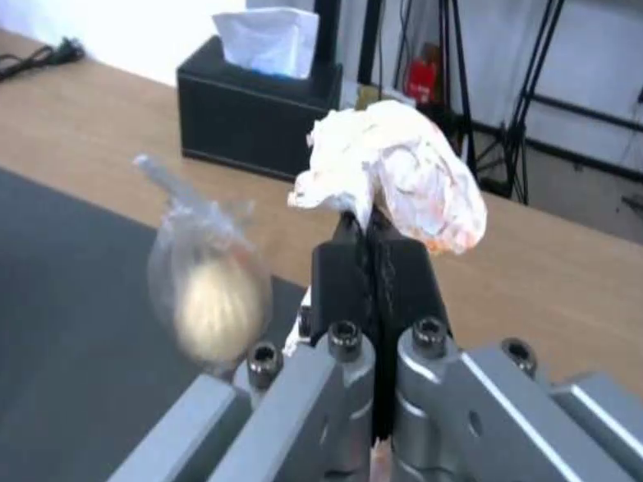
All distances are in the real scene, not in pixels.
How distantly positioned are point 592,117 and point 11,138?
2.982m

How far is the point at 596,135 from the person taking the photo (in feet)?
8.451

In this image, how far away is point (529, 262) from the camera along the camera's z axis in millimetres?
503

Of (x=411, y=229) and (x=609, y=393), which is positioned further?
(x=411, y=229)

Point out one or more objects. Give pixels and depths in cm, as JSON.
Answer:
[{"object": "black tissue box", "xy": [259, 113], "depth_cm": 50.2}, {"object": "crumpled white tissue", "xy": [391, 167], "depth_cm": 13.6}]

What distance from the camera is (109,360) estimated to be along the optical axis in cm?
34.1

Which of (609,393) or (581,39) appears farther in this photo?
(581,39)

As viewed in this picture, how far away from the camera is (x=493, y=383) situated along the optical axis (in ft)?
0.243

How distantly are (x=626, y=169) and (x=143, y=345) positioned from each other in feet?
10.358

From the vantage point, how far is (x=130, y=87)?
666 millimetres

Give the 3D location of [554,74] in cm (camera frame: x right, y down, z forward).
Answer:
(147.3, -79.2, 249.3)

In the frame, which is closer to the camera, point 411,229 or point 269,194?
point 411,229

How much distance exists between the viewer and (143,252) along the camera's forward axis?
426mm

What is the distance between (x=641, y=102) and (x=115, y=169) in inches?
117.64

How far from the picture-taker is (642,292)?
0.498 metres

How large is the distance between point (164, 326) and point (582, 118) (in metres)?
2.936

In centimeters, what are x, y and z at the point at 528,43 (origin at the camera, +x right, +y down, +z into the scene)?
(126.0, -90.6, 240.3)

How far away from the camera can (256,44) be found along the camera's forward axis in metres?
0.510
